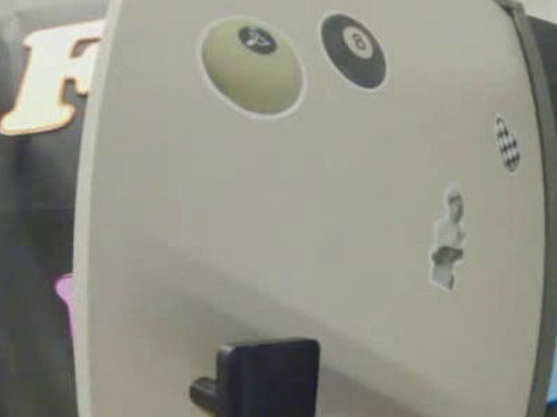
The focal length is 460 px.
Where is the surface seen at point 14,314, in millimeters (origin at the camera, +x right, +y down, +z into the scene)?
(-476, 188, 718)

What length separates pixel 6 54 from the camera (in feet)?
2.681

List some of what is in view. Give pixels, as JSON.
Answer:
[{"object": "cabinet door", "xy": [286, 241]}]

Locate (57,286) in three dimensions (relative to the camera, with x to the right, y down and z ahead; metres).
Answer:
(-0.385, 0.135, 0.733)

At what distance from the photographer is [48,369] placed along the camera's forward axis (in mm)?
701

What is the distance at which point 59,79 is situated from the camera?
2.631 feet

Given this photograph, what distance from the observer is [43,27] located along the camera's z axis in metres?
0.826

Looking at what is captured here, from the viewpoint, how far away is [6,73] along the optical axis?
80.9 centimetres

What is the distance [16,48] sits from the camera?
0.819 meters

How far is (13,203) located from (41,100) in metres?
0.235

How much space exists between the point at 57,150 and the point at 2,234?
20.2cm

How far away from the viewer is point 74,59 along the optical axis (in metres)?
0.806

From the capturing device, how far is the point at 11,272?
28.96 inches
